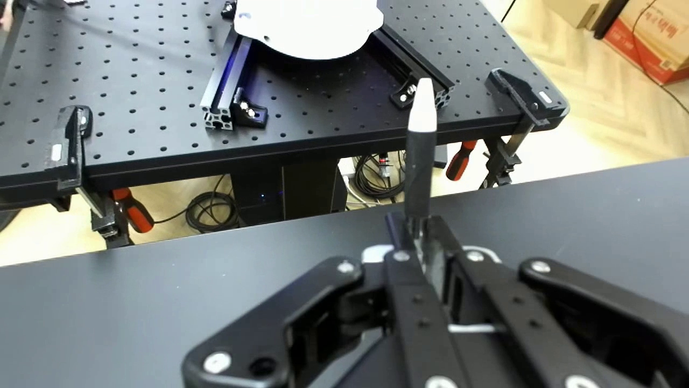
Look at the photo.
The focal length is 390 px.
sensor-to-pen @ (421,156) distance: 0.160 m.
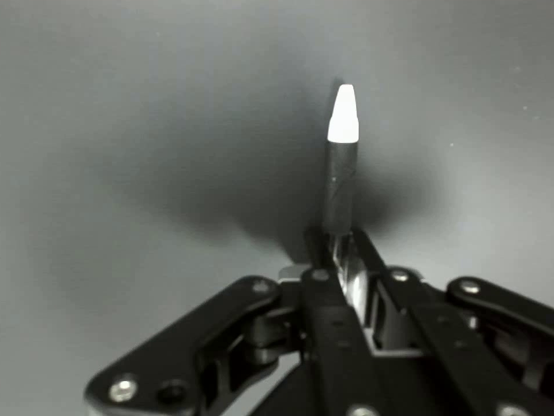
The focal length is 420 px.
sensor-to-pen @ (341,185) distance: 0.162 m.
